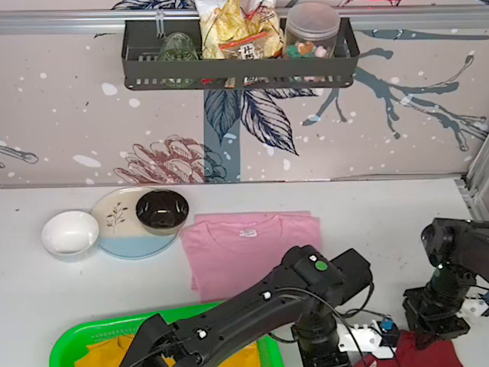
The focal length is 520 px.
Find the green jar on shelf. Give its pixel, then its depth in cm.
(178, 44), 92.0 cm
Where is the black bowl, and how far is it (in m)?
(162, 210), 1.146 m
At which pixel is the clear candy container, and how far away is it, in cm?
(313, 27), 83.2 cm
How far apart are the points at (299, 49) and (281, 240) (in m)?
0.40
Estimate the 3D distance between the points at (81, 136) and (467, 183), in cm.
93.0
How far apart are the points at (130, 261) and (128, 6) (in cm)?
50.1
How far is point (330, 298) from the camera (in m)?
0.66
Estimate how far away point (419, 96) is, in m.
1.14
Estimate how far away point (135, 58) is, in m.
0.95
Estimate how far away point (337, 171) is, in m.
1.27
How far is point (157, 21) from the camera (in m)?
0.92
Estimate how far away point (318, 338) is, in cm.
74.2
